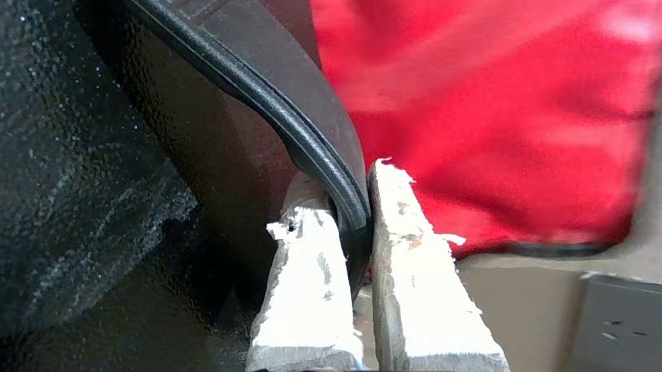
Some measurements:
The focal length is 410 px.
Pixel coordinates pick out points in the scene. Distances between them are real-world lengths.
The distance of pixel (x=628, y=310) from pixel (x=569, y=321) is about 1.6 inches.
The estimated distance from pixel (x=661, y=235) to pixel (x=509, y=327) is 5.3 inches.
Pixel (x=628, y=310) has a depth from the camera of 11.5 inches.
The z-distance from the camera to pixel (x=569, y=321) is 12.5 inches.
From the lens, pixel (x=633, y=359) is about 12.2 inches away.
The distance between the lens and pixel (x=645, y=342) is 11.8 inches.
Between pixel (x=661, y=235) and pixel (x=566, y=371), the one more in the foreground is pixel (x=661, y=235).
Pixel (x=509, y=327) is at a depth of 13.6 inches.
